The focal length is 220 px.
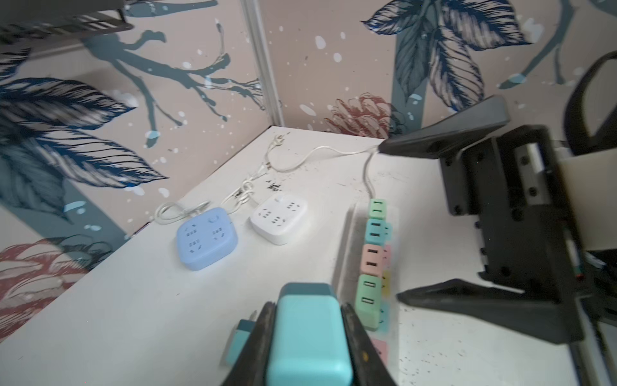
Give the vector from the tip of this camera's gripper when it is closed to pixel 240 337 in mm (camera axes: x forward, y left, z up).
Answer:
(178, 83, -124)

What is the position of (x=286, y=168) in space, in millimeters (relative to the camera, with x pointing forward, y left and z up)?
(583, 56, 49)

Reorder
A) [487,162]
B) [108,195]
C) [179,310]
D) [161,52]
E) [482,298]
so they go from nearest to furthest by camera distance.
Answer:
[482,298], [487,162], [179,310], [108,195], [161,52]

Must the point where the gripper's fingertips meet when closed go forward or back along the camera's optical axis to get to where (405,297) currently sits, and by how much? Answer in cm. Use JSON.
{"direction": "forward", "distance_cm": 4.4}

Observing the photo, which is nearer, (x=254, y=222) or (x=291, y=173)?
(x=254, y=222)

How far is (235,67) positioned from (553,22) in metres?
0.726

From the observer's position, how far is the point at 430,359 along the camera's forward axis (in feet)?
0.819

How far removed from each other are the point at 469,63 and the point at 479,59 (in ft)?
0.059

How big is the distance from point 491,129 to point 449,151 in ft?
0.122

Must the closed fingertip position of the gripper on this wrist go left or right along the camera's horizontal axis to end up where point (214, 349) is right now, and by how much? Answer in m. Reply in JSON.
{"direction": "left", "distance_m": 0.124}

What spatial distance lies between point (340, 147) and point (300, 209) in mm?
275

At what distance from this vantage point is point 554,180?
5.38 inches

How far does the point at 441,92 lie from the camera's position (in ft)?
1.768

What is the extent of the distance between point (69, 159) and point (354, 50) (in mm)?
657

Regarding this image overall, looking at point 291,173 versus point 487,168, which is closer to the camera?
point 487,168

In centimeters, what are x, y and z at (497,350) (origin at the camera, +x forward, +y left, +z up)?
(24.7, -21.7, -17.3)

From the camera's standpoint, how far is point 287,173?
56.7 centimetres

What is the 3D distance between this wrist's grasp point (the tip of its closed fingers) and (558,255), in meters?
0.149

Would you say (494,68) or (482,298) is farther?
(494,68)

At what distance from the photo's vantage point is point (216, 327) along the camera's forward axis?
12.29 inches

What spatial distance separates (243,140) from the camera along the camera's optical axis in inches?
29.46

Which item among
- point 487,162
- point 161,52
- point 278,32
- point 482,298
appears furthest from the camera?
point 278,32

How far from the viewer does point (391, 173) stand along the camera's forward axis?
0.503m

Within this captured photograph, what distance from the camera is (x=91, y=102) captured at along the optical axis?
412mm

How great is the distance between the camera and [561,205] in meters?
0.132

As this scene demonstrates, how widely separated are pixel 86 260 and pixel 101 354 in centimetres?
22.1

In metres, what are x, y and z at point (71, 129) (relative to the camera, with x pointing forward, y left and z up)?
(0.396, 0.431, 0.100)
